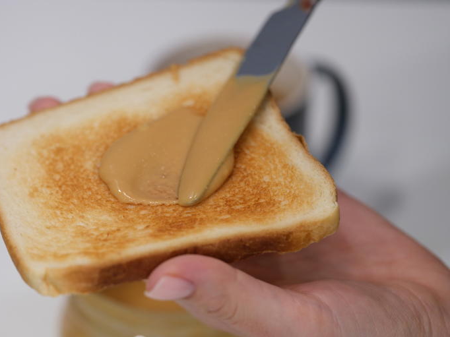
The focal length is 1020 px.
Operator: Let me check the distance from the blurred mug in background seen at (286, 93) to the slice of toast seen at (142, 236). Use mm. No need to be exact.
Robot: 182
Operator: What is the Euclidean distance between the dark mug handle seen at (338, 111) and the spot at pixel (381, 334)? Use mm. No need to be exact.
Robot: 242
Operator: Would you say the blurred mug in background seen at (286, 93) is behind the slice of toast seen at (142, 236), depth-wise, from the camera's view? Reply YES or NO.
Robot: YES.
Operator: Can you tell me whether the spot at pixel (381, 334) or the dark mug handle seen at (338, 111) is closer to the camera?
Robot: spot at pixel (381, 334)
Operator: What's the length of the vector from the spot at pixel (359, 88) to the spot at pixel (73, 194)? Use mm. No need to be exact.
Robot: 335
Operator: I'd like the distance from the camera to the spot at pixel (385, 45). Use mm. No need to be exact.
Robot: 704
